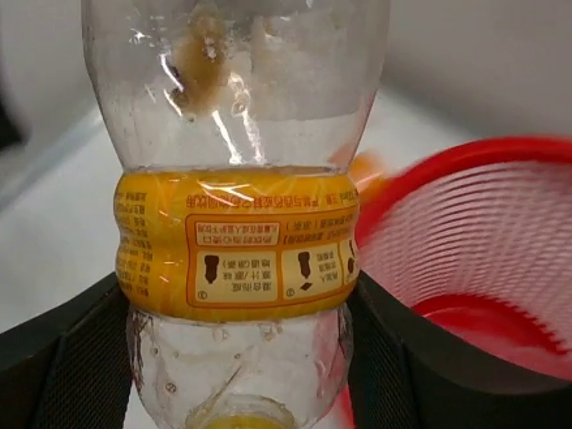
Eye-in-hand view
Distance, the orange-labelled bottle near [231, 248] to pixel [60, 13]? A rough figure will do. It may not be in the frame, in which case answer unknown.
0.65 m.
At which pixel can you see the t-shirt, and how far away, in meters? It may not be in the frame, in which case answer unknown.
unknown
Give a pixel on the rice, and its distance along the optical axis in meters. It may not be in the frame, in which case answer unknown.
unknown
